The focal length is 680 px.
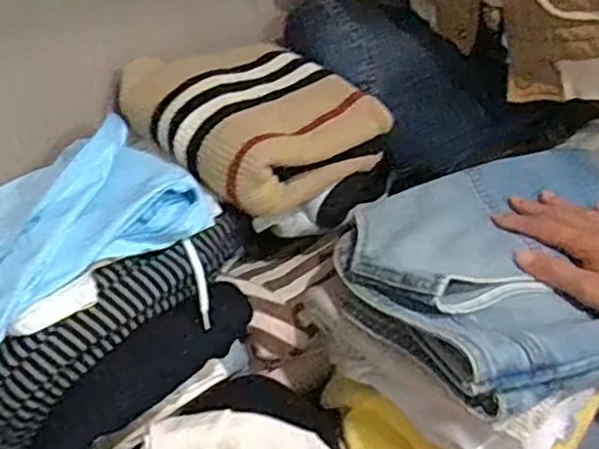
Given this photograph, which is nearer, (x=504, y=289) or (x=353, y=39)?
(x=504, y=289)

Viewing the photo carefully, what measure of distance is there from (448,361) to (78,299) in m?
0.254

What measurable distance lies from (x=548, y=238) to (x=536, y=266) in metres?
0.027

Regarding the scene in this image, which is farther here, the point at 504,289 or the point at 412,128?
the point at 412,128

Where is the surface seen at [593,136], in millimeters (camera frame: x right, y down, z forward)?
(303, -90, 684)

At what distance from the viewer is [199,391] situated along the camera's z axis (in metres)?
0.598

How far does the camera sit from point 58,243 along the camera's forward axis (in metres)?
0.497

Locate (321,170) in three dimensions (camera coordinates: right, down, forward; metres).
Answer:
(0.020, -0.048, 0.594)

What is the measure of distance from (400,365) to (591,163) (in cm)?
26.4

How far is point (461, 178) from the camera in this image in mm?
600

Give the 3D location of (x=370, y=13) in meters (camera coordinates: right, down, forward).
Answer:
(0.075, -0.222, 0.696)

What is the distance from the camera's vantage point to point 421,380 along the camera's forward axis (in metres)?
0.488

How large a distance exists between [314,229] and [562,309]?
234mm

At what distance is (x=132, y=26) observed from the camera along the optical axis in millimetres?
662

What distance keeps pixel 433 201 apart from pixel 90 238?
0.907 ft

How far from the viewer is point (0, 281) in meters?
0.481

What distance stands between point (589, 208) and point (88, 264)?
39.2 cm

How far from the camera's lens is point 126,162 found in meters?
0.546

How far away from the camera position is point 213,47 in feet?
2.326

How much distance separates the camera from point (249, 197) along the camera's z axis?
54.7cm
